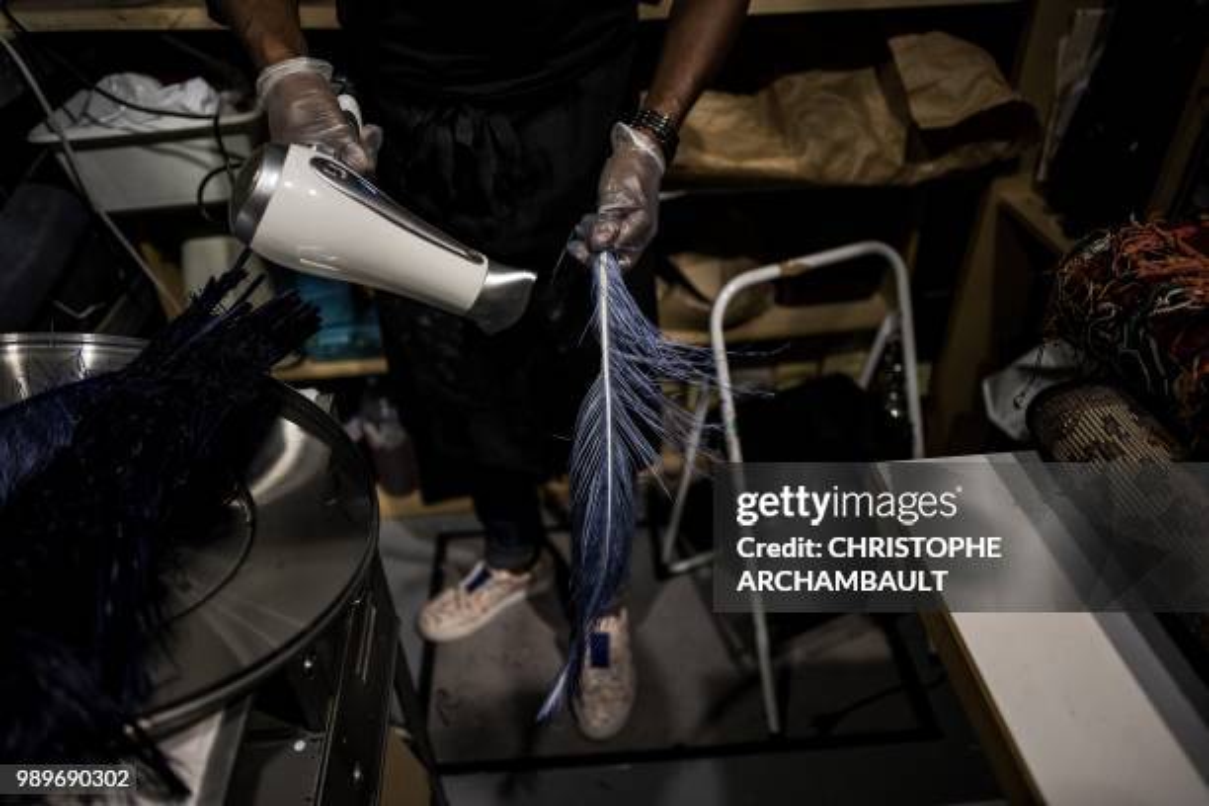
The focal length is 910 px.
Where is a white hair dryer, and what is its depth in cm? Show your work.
Pixel: (364, 238)
Edge pixels: (238, 178), (526, 305)
Span in the image = √((526 − 238)² + (305 − 178)²) = 315 px
Physical span ≈ 25.6 cm
Depth = focal length × physical span ÷ span in the image = 910 × 25.6 ÷ 315 = 74.0 cm
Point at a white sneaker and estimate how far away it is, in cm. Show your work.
Pixel: (607, 680)
Edge pixels: (597, 739), (621, 611)
Span in the image = √((621 − 597)² + (739 − 611)²) = 130 px
Physical span ≈ 18.2 cm
Depth = focal length × physical span ÷ span in the image = 910 × 18.2 ÷ 130 = 127.4 cm
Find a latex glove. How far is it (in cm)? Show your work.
Pixel: (623, 200)
Edge pixels: (587, 261), (644, 135)
Span in the image = √((644 − 587)² + (261 − 135)²) = 138 px
Physical span ≈ 13.3 cm
Depth = focal length × physical span ÷ span in the image = 910 × 13.3 ÷ 138 = 87.7 cm
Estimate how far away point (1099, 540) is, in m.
0.838
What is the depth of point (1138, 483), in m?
0.783
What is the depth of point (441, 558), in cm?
152.4
